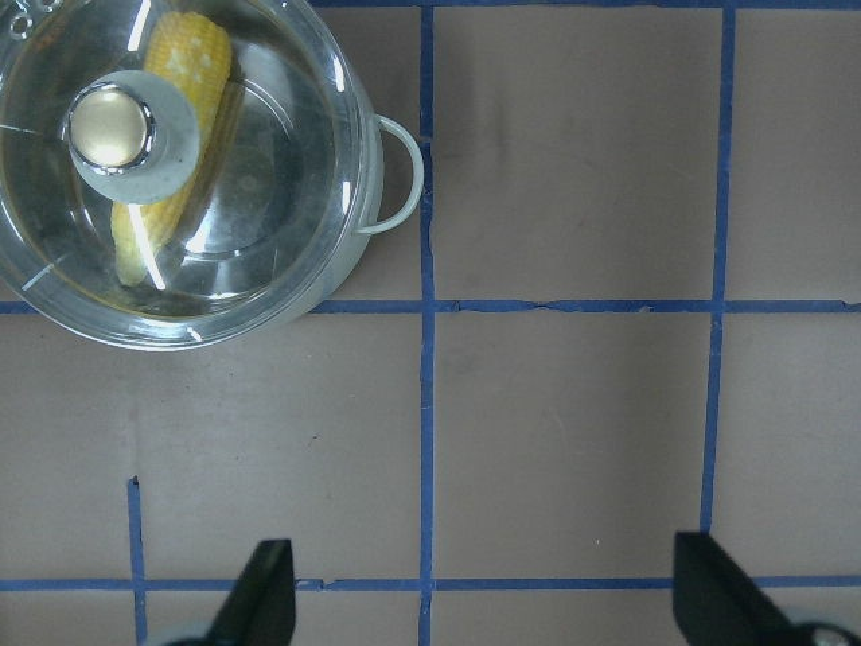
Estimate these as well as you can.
Relative to where the gripper currently aims, the corn at (190, 53) lies 16.6cm to the left and 20.3cm up.
